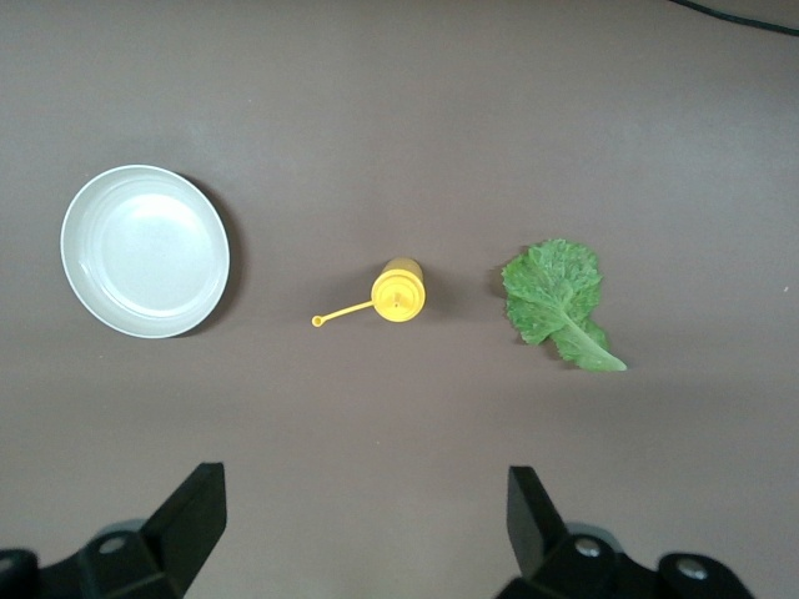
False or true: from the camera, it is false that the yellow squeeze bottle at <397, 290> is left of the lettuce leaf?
false
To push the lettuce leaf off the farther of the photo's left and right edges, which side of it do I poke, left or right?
right
